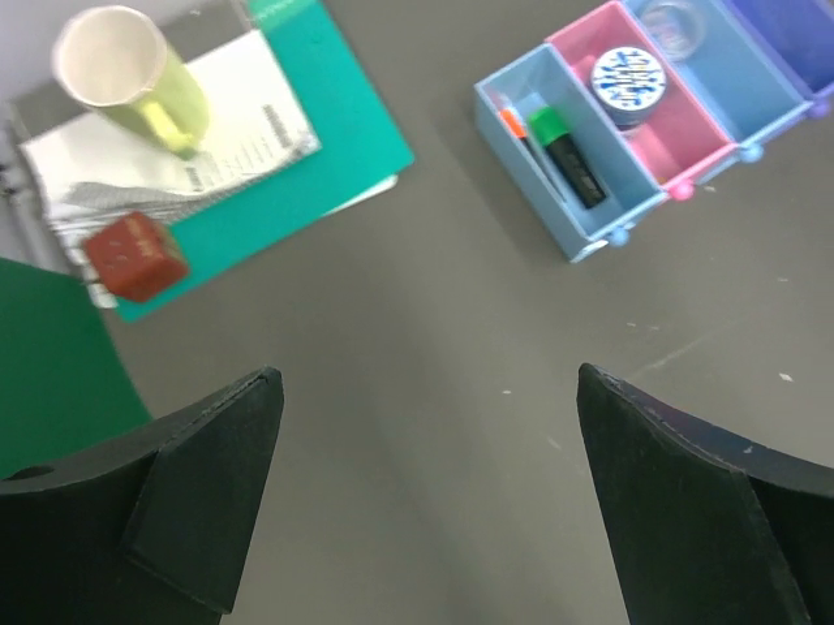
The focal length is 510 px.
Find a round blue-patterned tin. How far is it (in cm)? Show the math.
Position in the image: (627, 77)
Edges: (609, 51), (649, 113)
Size in the image = √((649 − 609)² + (113 − 51)²) = 74 px
Actual size ≈ 6.4 cm
Distance from the camera = focal length × actual size / size in the image = 510 × 6.4 / 74 = 44.1 cm
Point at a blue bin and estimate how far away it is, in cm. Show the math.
Position in the image: (537, 81)
Edges: (506, 66), (626, 239)
Size in the image = √((626 − 506)² + (239 − 66)²) = 211 px
Actual size ≈ 18.2 cm
Distance from the camera = focal length × actual size / size in the image = 510 × 18.2 / 211 = 44.0 cm
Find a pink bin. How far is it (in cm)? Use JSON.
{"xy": [679, 143], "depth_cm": 46.7}
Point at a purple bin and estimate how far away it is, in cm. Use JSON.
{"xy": [795, 29], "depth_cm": 46.8}
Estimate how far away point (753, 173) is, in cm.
48.6
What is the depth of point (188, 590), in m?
0.094
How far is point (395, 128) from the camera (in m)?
0.491
